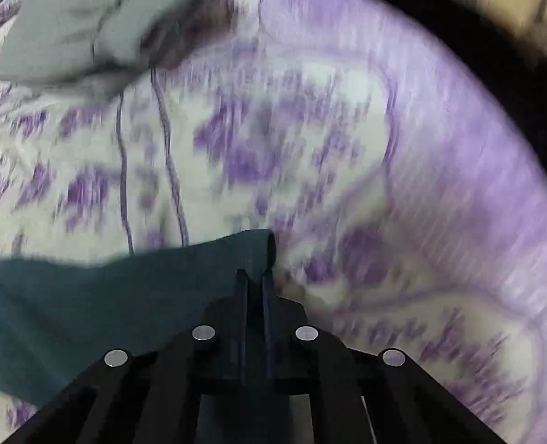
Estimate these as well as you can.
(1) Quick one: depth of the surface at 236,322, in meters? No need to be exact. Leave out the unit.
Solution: 0.09
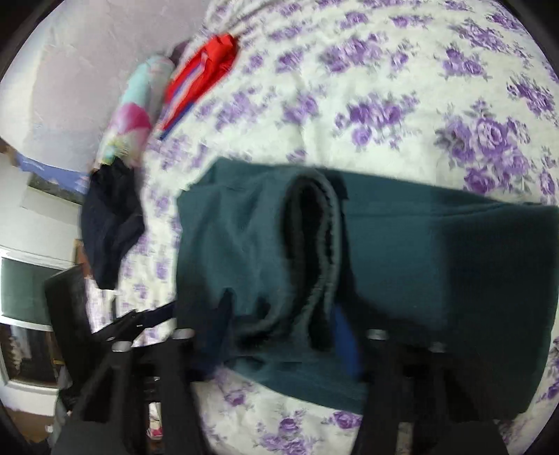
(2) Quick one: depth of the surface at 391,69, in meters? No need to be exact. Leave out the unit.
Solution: 0.12
